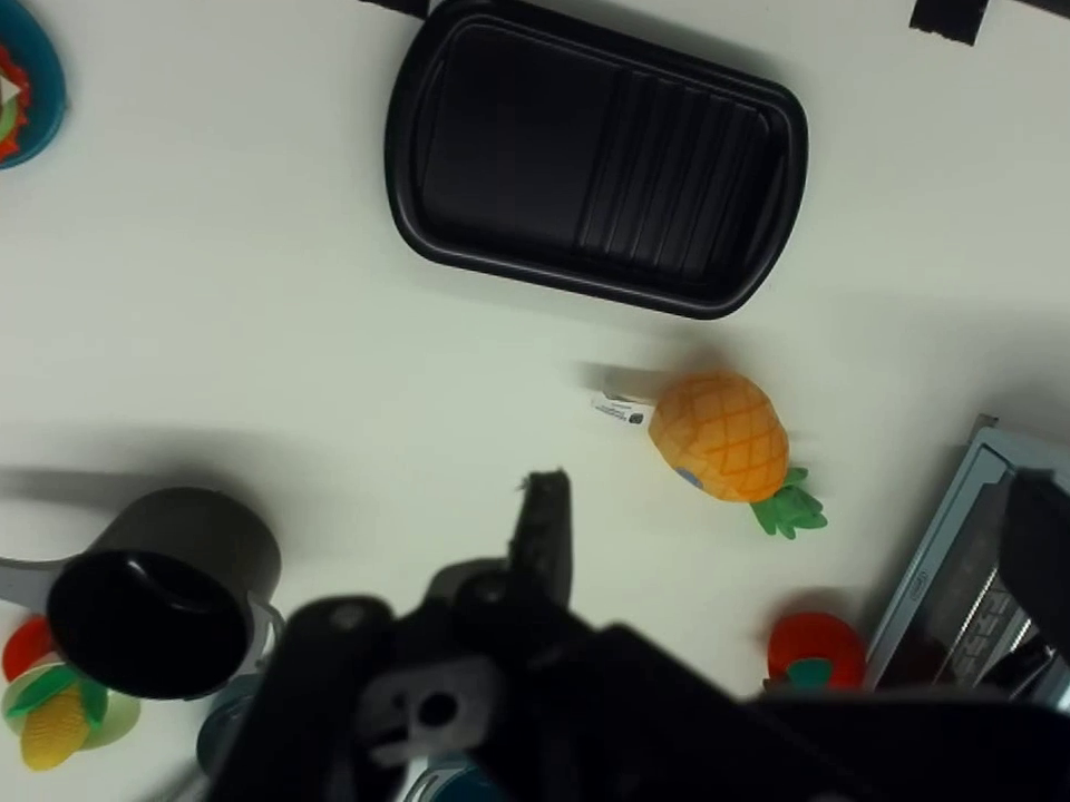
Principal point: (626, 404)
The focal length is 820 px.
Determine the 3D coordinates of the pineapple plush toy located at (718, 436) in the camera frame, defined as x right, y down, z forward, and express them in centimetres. (6.0, 2.1, 52.6)
